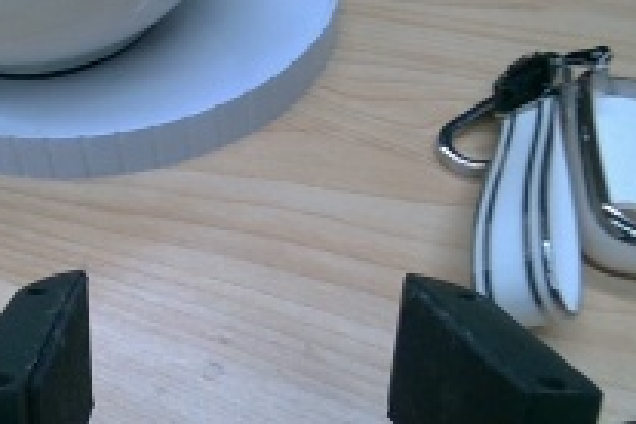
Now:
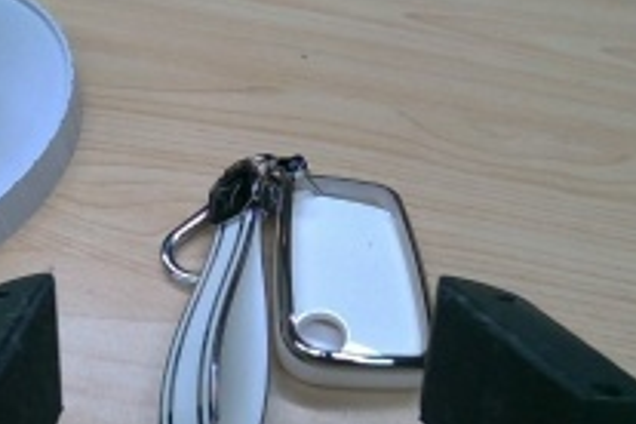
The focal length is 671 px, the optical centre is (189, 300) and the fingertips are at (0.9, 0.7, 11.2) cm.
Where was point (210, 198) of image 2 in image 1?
[493, 91]
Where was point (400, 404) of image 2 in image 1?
out of view
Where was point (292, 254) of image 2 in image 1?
[598, 144]
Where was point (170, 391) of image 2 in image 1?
[484, 250]
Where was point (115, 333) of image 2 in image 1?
[393, 210]
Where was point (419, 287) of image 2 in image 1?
out of view
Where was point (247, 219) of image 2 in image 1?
[545, 105]
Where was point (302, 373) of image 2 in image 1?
[610, 258]
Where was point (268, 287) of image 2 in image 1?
[573, 171]
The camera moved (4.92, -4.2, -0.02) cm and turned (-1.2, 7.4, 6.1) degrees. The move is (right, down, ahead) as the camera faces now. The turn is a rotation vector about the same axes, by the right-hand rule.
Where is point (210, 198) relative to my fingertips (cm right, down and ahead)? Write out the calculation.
Same point in image 1: (493, 91)
Lens distortion: small
Without the rotation = (493, 91) rotated by (1.2, -7.4, -6.1) degrees = (372, 60)
Shift in x = 372 - 210 = 162 px
Pixels from centre = 372 - 189 = 183 px
Depth = (focal length * move right - pixels from centre * move ahead) / shift = (671 * 4.92 - 183 * (-0.02)) / 162 = (3301.32 - (-3.66)) / 162 = 3304.98 / 162 = 20.4 cm
Right of the camera = (x - centre x) * depth / focal length = (210 - 189) * 20.4 / 671 = 0.6 cm
Down from the camera = (y - centre y) * depth / focal length = (198 - 300) * 20.4 / 671 = -3.1 cm
From the fingertips = (right, down, depth) - fingertips = (0.6, -3.1, 20.4) - (0.9, 0.7, 11.2) = (-0.3, -3.8, 9.2) cm
Between the fingers? no
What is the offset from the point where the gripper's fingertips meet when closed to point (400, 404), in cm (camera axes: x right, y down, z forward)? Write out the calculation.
Same point in image 1: out of view, so can't triangulate
Depth by eye: about 17.3 cm
Right of the camera = (x - centre x) * depth / focal length = (400 - 189) * 17.3 / 671 = 5.4 cm
Down from the camera = (y - centre y) * depth / focal length = (404 - 300) * 17.3 / 671 = 2.7 cm
From the fingertips = (right, down, depth) - fingertips = (5.4, 2.7, 17.3) - (0.9, 0.7, 11.2) = (4.5, 2.0, 6.1) cm
Between the fingers? no
